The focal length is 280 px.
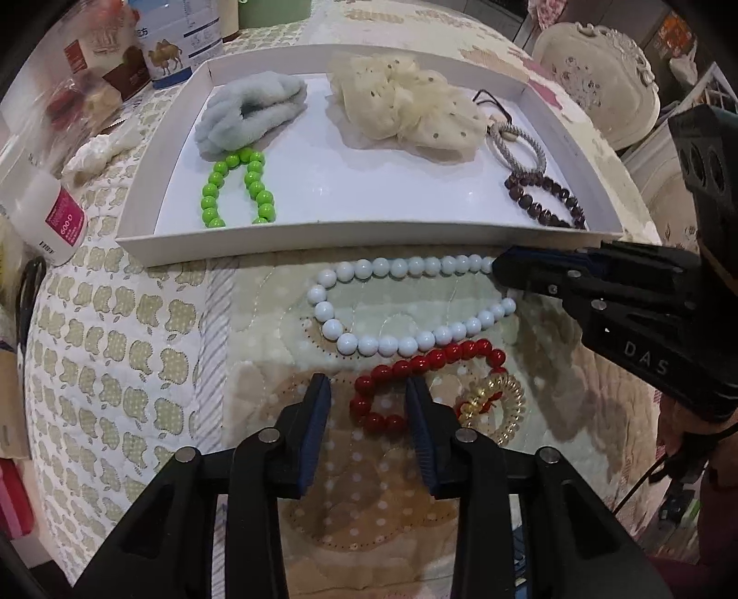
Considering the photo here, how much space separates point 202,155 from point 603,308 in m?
0.242

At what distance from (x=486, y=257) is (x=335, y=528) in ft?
0.547

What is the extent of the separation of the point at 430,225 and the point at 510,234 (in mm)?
51

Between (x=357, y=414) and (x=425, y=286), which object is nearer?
(x=357, y=414)

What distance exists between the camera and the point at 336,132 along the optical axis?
170 millimetres

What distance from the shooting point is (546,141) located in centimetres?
21.0

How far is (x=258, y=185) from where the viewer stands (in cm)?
14.1

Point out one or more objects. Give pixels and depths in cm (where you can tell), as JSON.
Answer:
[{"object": "grey fluffy scrunchie", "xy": [249, 111], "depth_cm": 13.6}, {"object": "white bead necklace", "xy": [392, 343]}, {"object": "gold spiral hair tie", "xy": [496, 408]}, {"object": "white tray", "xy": [323, 240], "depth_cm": 13.0}, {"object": "green bead bracelet", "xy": [235, 189]}, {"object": "cream scrunchie", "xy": [406, 106], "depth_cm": 14.8}]

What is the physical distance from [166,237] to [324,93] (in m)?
0.177

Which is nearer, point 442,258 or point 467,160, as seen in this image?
point 442,258

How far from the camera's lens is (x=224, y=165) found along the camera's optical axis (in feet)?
0.469

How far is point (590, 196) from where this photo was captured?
178 mm

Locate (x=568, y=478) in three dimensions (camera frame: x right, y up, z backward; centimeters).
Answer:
(5.4, -4.6, -5.2)

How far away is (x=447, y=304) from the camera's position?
146mm

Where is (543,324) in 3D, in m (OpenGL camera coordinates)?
(0.107, -0.009, -0.151)

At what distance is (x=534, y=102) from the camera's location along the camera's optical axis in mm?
208

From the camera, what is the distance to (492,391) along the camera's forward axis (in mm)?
125

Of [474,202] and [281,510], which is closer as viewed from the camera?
[281,510]
